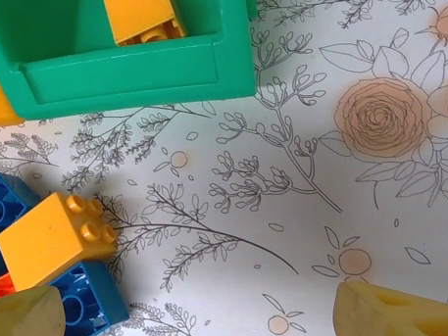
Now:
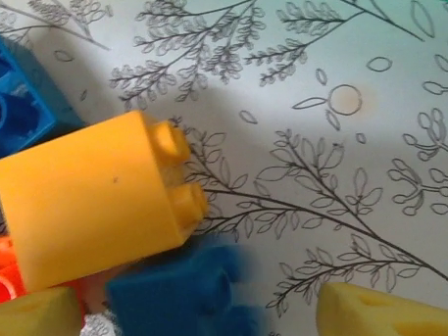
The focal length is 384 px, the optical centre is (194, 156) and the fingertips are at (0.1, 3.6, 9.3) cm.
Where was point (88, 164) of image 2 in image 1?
[37, 223]
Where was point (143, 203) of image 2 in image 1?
[64, 235]
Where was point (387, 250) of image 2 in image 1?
[218, 236]
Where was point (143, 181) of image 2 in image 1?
[62, 225]
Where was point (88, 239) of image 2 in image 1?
[41, 261]
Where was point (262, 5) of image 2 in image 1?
[129, 122]
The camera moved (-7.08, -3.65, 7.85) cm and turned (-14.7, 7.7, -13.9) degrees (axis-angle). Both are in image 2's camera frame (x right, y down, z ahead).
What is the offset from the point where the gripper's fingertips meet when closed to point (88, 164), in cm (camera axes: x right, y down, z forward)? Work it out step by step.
Match in image 1: (37, 223)
Lens distortion: small
Corrected for the turn = (37, 223) rotated by (14.7, -7.7, 13.9) degrees = (-27, 77)
Parallax in x = -27 − 88 = -115 px
Pixels from centre = -27 − 194 = -221 px
Depth = (focal length × move right − pixels from centre × move ahead) / parallax = (384 × (-7.08) − (-221) × 7.85) / (-115) = (-2718.72 − (-1734.85)) / (-115) = -983.87 / (-115) = 8.6 cm
Right of the camera = (x − centre x) × depth / focal length = (88 − 194) × 8.6 / 384 = -2.4 cm
Down from the camera = (y − centre y) × depth / focal length = (164 − 156) × 8.6 / 384 = 0.2 cm
Offset = (right, down, depth) − fingertips = (-2.4, 0.2, 8.6) − (0.1, 3.6, 9.3) = (-2.5, -3.4, -0.7) cm
Would closing now pinch that exact spot? no
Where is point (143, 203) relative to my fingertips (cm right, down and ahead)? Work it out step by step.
Match in image 1: (64, 235)
Lens distortion: small
Corrected for the turn = (64, 235) rotated by (14.7, -7.7, 13.9) degrees = (1, 96)
Parallax in x = 1 − 143 = -142 px
Pixels from centre = 1 − 194 = -193 px
Depth = (focal length × move right − pixels from centre × move ahead) / parallax = (384 × (-7.08) − (-193) × 7.85) / (-142) = (-2718.72 − (-1515.05)) / (-142) = -1203.67 / (-142) = 8.5 cm
Right of the camera = (x − centre x) × depth / focal length = (143 − 194) × 8.5 / 384 = -1.1 cm
Down from the camera = (y − centre y) × depth / focal length = (203 − 156) × 8.5 / 384 = 1.0 cm
Offset = (right, down, depth) − fingertips = (-1.1, 1.0, 8.5) − (0.1, 3.6, 9.3) = (-1.2, -2.6, -0.8) cm
Would closing now pinch that exact spot? no
